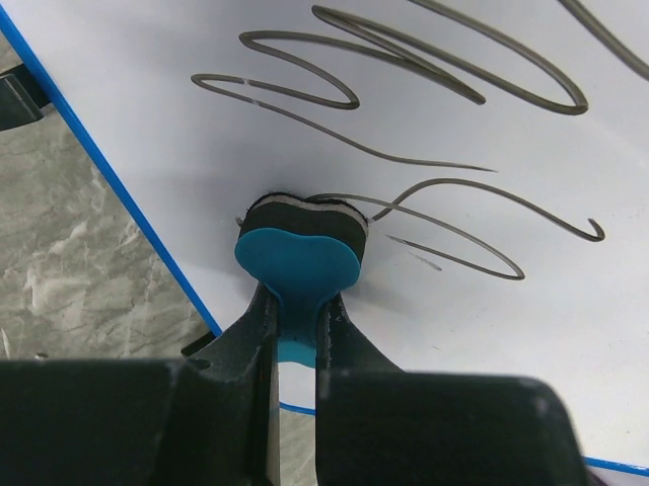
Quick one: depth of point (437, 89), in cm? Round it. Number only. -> 10
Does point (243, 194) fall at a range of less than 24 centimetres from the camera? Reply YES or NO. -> YES
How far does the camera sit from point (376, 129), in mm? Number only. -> 107
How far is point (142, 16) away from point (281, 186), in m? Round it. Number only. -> 0.06
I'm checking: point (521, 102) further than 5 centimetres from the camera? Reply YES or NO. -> YES
